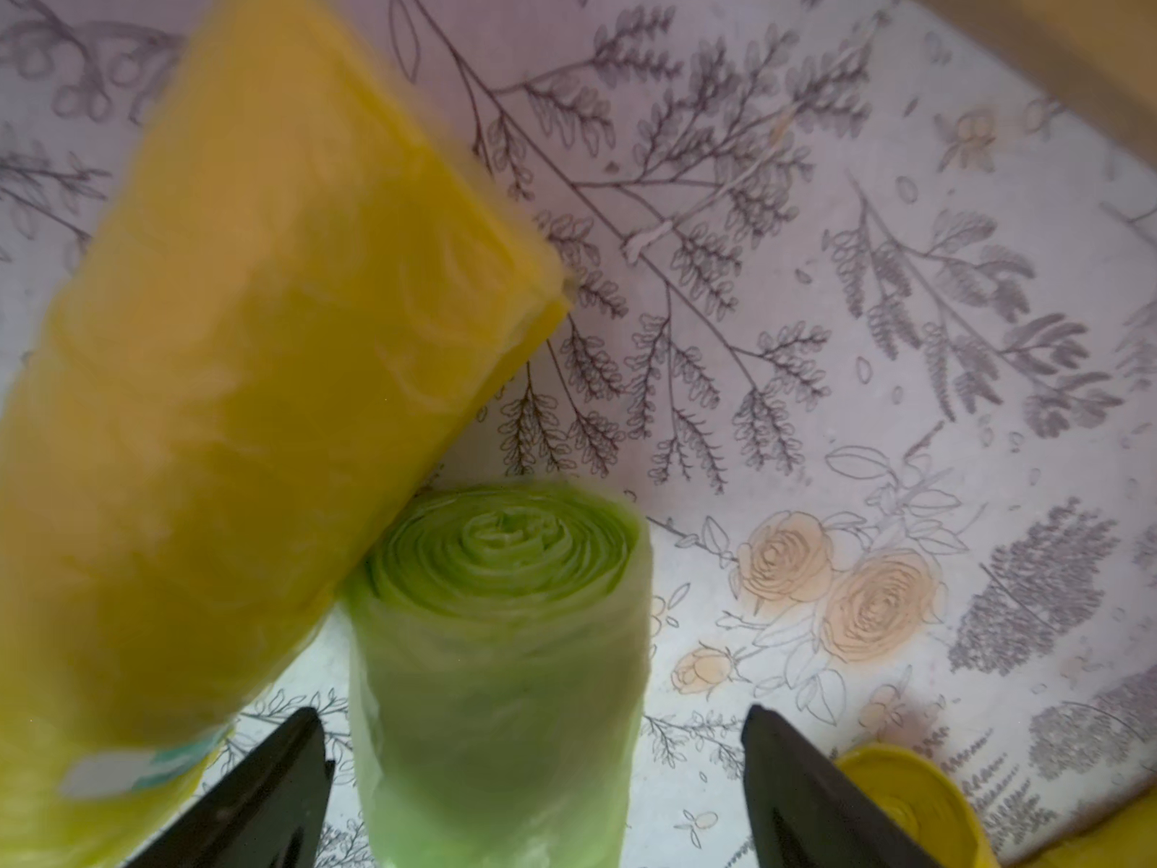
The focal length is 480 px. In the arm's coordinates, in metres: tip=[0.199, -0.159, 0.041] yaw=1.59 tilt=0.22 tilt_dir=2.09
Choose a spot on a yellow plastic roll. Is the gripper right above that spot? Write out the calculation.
Yellow plastic roll: pixel (904, 785)
Spot straight below the gripper: (519, 617)
Gap right in the image ≈ 0.117 m
Gap up in the image ≈ -0.062 m
Image right, in the arm's axes = (cos(yaw), sin(yaw)) = (cos(1.59), sin(1.59)) = (-0.019, 1.000)
Image up, in the arm's axes = (-sin(yaw), cos(yaw)) = (-1.000, -0.019)
Move = gap right · image right + gap up · image up = 0.117 · (-0.019, 1.000) + (-0.062) · (-1.000, -0.019) = (0.060, 0.118) m
Goal = tip + move = (0.199, -0.159) + (0.060, 0.118) = (0.259, -0.041) m
Distance to move = √(0.060² + 0.118²) = 0.132 m
Lined up (within 0.02 m)? 0.132 ≥ 0.02, so no
